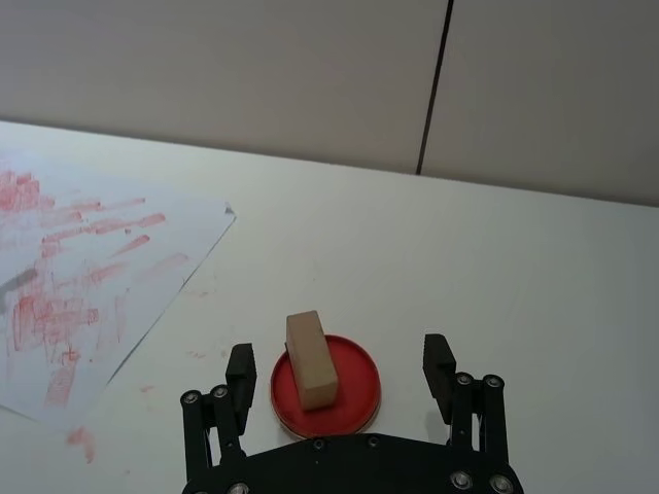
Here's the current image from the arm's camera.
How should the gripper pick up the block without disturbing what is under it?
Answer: Close the fingers gently on the block's sides and lift it straight up.
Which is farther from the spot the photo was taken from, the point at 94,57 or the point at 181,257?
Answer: point at 94,57
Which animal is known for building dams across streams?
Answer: The beaver
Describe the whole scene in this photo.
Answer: A black two-fingered gripper reaches over a white tabletop, with a tan rectangular block resting on a round red pad between its fingers. To the left lies white paper covered in reddish smears and streaks, with a grey mark near its left side. A pale wall or panel with a dark vertical line stands behind the table.
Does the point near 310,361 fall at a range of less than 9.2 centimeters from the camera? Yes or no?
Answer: no
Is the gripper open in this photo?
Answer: Yes, it's open.
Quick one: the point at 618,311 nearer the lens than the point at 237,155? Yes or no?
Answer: yes
